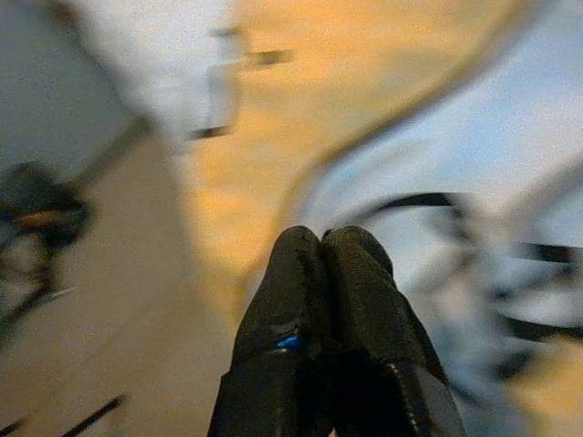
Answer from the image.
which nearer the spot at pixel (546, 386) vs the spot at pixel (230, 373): the spot at pixel (230, 373)
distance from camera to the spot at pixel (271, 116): 0.195 m
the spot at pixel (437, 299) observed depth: 0.143 m
